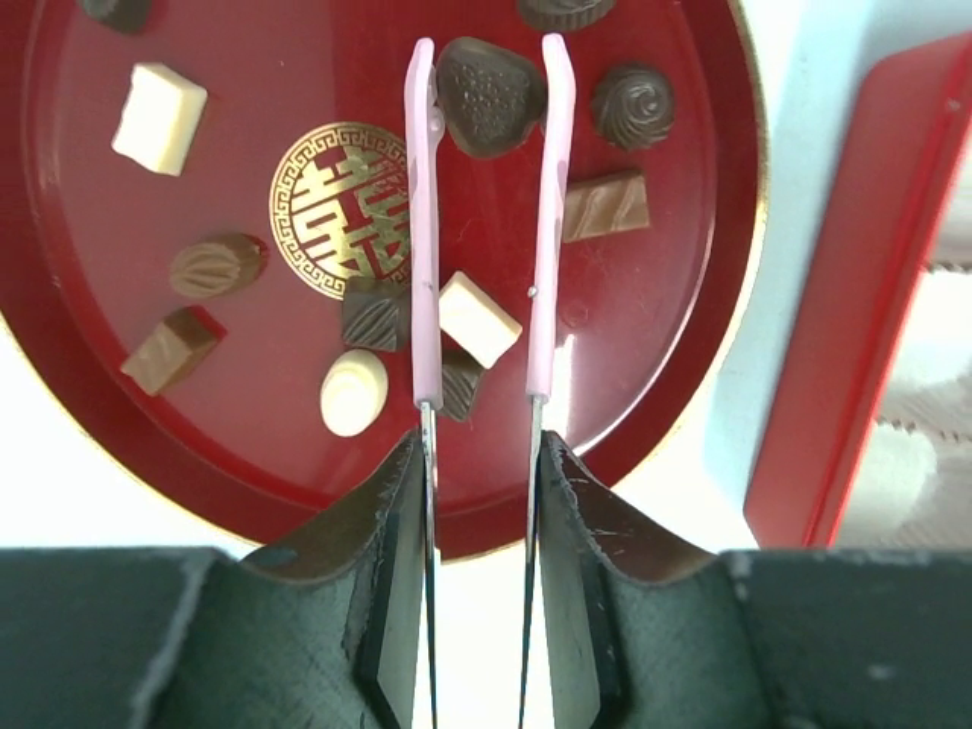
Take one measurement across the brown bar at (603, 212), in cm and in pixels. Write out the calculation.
Real size ≈ 2.0 cm
Opposite edges: (597, 178), (608, 233)
Size in pixels = √((608 − 597)² + (233 − 178)²) = 56 px
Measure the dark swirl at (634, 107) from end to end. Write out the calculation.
Real size ≈ 2.8 cm
Opposite edges: (593, 107), (673, 107)
Size in pixels = 673 − 593 = 80 px
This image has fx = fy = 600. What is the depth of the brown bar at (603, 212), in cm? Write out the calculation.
Distance from the camera = focal length × real size / size in pixels = 600 × 2.0 / 56 = 21.4 cm
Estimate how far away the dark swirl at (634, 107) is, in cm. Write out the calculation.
Distance from the camera = focal length × real size / size in pixels = 600 × 2.8 / 80 = 21.0 cm
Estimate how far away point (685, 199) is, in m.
0.22
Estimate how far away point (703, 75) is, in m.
0.21
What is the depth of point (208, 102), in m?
0.23
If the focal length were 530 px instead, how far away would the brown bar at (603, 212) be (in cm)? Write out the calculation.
Distance from the camera = focal length × real size / size in pixels = 530 × 2.0 / 56 = 18.9 cm
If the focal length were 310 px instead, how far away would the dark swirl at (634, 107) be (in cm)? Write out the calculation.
Distance from the camera = focal length × real size / size in pixels = 310 × 2.8 / 80 = 10.8 cm
